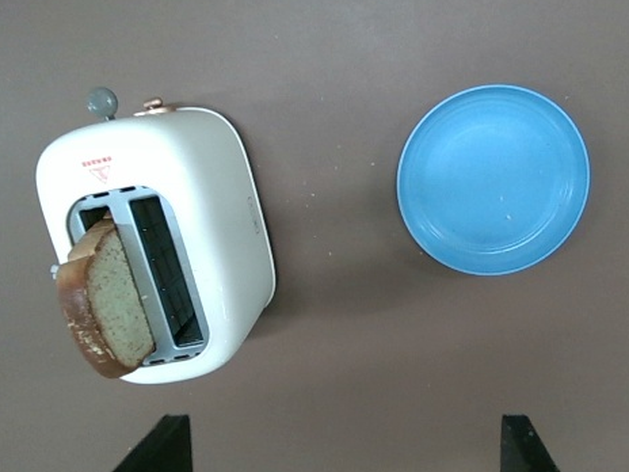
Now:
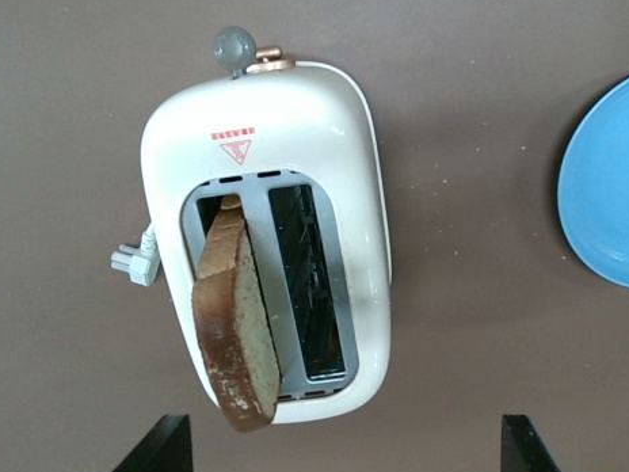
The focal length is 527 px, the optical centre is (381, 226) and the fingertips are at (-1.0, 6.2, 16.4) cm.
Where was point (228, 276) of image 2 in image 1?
[85, 259]
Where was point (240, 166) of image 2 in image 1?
[105, 184]
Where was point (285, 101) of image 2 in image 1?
[133, 136]
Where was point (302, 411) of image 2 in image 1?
[173, 372]
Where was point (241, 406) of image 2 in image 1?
[97, 352]
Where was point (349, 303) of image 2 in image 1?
[195, 282]
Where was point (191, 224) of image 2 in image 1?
[76, 229]
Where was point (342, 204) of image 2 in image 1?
[182, 208]
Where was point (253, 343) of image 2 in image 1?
[114, 310]
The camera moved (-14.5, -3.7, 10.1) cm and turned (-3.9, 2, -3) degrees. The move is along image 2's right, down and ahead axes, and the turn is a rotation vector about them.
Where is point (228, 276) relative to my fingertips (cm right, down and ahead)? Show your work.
In image 1: (85, 259)
Lens distortion: small
With the camera's turn undone = (85, 259) rotated by (3.9, -2, 3) degrees = (60, 207)
Disparity in x = 60 − 228 = -168 px
Pixels from centre = 60 − 381 = -321 px
Depth = (focal length × move right − pixels from centre × move ahead) / disparity = (527 × (-14.5) − (-321) × 10.1) / (-168) = (-7641.5 − (-3242.1)) / (-168) = -4399.4 / (-168) = 26.2 cm
Right of the camera = (x − centre x) × depth / focal length = (228 − 381) × 26.2 / 527 = -7.6 cm
Down from the camera = (y − centre y) × depth / focal length = (276 − 226) × 26.2 / 527 = 2.5 cm
Offset = (right, down, depth) − fingertips = (-7.6, 2.5, 26.2) − (-1.0, 6.2, 16.4) = (-6.6, -3.7, 9.8) cm
Would closing now pinch that exact spot? no
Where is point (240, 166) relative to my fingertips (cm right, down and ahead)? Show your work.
In image 1: (105, 184)
Lens distortion: small
With the camera's turn undone = (105, 184) rotated by (3.9, -2, 3) degrees = (82, 131)
Disparity in x = 82 − 240 = -158 px
Pixels from centre = 82 − 381 = -299 px
Depth = (focal length × move right − pixels from centre × move ahead) / disparity = (527 × (-14.5) − (-299) × 10.1) / (-158) = (-7641.5 − (-3019.9)) / (-158) = -4621.6 / (-158) = 29.3 cm
Right of the camera = (x − centre x) × depth / focal length = (240 − 381) × 29.3 / 527 = -7.8 cm
Down from the camera = (y − centre y) × depth / focal length = (166 − 226) × 29.3 / 527 = -3.3 cm
Offset = (right, down, depth) − fingertips = (-7.8, -3.3, 29.3) − (-1.0, 6.2, 16.4) = (-6.8, -9.5, 12.9) cm
Would closing now pinch that exact spot? no
